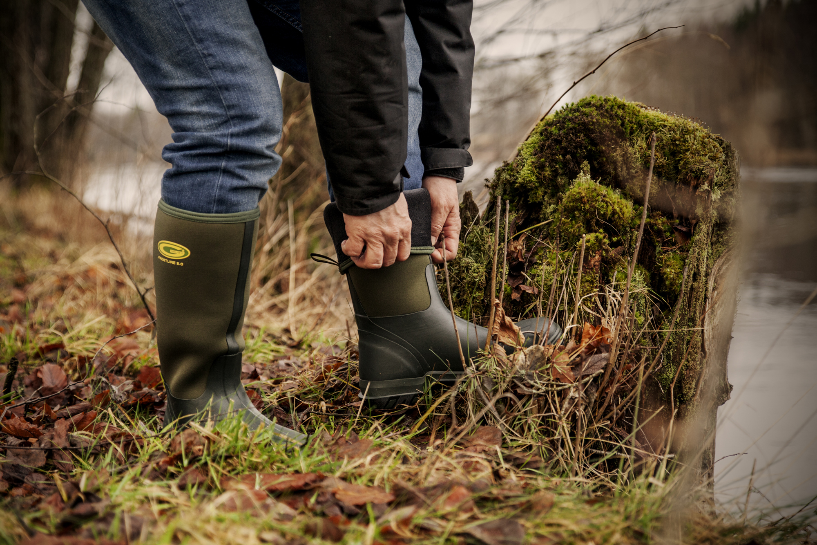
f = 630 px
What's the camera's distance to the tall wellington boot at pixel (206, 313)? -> ~99.8 cm
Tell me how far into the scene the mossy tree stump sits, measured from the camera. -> ~116.6 cm
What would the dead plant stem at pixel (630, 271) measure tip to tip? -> ~41.8 cm
